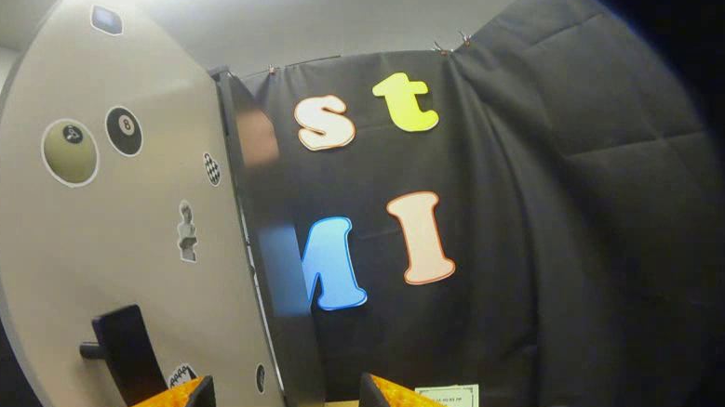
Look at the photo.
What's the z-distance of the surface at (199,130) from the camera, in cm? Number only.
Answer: 31.4
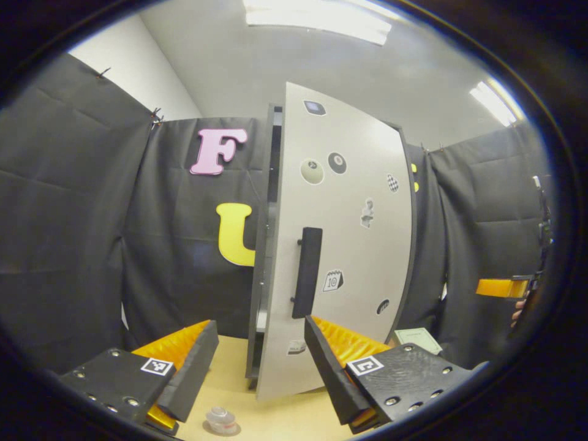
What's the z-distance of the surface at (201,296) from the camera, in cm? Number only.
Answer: 37.2
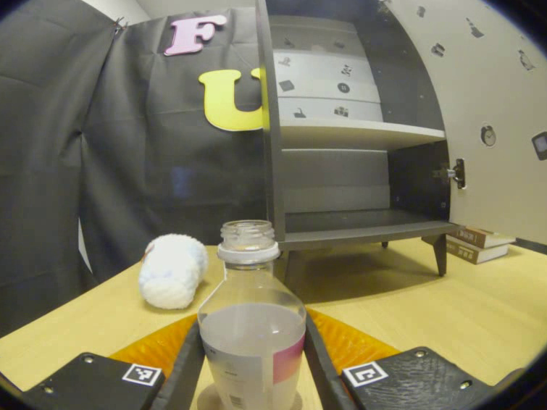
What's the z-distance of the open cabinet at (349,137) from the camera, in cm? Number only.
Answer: 20.6
